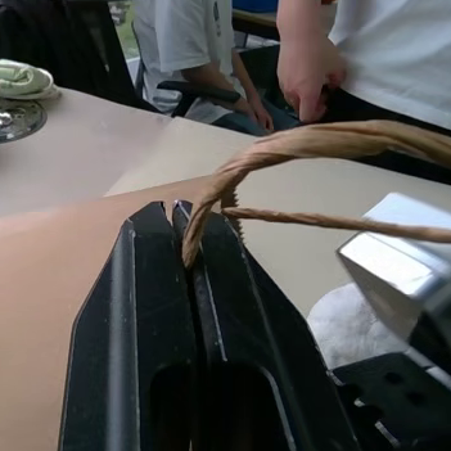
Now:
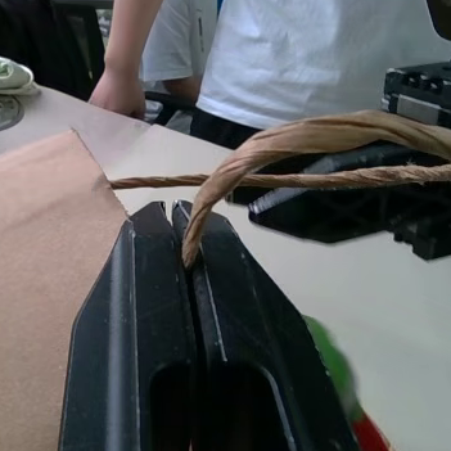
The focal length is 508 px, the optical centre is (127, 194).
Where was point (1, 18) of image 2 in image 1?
[16, 22]
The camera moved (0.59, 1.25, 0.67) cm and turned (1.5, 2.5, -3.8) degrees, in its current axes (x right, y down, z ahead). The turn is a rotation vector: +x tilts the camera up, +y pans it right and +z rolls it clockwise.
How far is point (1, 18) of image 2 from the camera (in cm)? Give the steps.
In image 1: (16, 22)
Lens distortion: small
Without the rotation = (16, 22) rotated by (-1.5, -2.5, 3.8) degrees = (5, 27)
Disparity in y = 27 − 18 = 9 px, too small to triangulate
Depth by eye ≈ 93.4 cm
